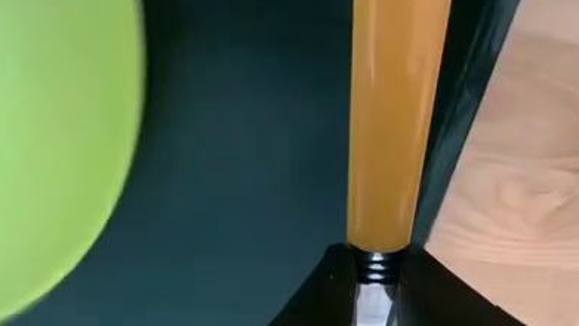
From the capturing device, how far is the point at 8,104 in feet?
0.56

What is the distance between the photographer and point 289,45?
0.561ft

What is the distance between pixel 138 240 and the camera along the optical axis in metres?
0.21

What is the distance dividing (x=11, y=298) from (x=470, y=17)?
0.20 metres

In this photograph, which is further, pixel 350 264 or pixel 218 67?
pixel 218 67

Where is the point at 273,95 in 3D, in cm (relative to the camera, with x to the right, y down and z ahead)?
(-0.5, -2.5, 18.0)

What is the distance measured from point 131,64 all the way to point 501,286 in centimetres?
18.5

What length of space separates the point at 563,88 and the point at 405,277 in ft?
0.44

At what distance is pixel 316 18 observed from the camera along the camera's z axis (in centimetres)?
16.6

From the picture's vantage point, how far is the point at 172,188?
19.9 cm

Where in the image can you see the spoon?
[406, 76]

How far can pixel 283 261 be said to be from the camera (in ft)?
0.69

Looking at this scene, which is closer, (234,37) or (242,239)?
(234,37)

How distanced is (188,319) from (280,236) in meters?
0.06

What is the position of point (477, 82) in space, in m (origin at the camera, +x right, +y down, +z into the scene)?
(0.070, -0.030, 0.172)

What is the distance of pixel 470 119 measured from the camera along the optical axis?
17.9cm

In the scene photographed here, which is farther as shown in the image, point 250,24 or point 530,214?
point 530,214

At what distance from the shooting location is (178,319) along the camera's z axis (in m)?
0.23
